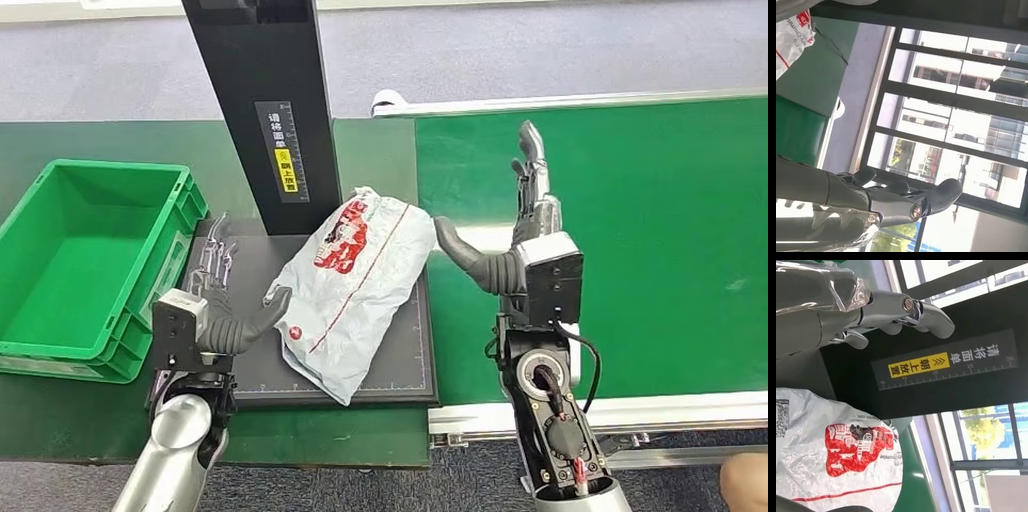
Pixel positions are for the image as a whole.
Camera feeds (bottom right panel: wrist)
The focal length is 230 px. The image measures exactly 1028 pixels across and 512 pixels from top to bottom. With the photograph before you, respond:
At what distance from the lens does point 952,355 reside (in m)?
0.302

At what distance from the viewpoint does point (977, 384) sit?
0.987ft

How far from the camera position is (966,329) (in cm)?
28.7

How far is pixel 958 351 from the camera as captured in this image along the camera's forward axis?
0.978 ft

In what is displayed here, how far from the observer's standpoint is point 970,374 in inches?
11.81

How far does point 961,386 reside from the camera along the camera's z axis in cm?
30.8

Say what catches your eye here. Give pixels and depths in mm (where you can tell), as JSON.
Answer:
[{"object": "yellow label", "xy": [919, 367]}, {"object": "package", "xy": [829, 454], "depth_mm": 278}]

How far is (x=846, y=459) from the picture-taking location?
0.295 m
